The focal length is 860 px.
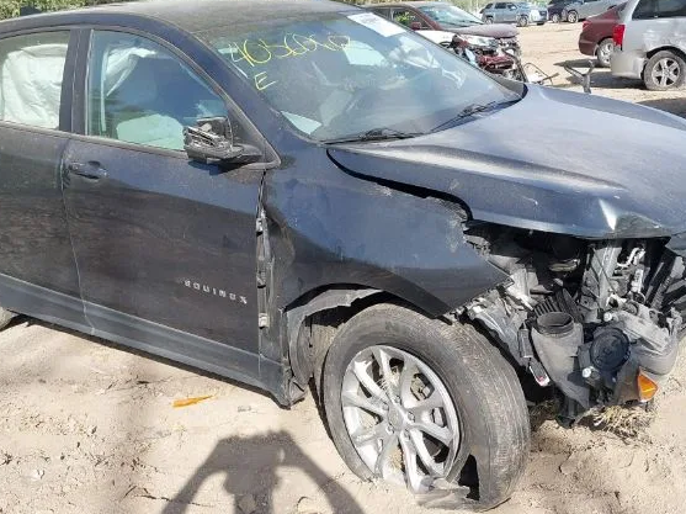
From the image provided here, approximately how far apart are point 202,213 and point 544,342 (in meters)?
1.41

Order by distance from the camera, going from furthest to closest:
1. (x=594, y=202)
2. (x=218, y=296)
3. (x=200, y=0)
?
1. (x=200, y=0)
2. (x=218, y=296)
3. (x=594, y=202)

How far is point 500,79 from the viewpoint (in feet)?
14.7

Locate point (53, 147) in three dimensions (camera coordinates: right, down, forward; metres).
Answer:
(-1.35, -0.51, 3.94)

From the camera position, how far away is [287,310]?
3.34 meters

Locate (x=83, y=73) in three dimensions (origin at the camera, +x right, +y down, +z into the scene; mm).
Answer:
(-1194, -843, 3890)

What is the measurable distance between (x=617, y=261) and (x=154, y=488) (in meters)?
2.01

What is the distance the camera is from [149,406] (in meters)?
4.14

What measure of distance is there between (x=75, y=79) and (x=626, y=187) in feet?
8.11

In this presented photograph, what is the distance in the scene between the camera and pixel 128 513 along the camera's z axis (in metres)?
3.36

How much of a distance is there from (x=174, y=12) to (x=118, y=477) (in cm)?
205

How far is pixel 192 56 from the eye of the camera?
3540 millimetres

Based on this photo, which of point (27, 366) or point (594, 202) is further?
point (27, 366)

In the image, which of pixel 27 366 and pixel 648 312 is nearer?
pixel 648 312

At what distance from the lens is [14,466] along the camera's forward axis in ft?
12.2

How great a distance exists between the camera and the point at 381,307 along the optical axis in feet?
10.2

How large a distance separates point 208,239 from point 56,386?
1.55 metres

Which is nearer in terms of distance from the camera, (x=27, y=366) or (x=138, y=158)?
(x=138, y=158)

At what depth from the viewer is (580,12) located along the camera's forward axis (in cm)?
3972

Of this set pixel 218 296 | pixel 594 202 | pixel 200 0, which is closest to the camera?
pixel 594 202

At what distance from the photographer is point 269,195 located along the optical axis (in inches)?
128

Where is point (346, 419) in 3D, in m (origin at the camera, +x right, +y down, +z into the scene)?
(0.01, 0.63, 3.34)

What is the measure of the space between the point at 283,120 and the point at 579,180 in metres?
1.15
